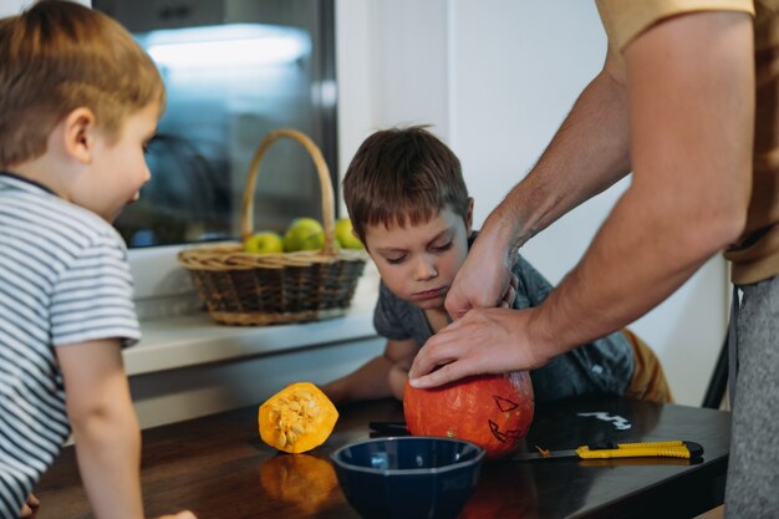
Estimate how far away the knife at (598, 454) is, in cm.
125.4
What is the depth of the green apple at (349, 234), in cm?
212.5
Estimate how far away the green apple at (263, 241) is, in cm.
203.1
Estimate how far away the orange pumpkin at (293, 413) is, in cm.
136.9
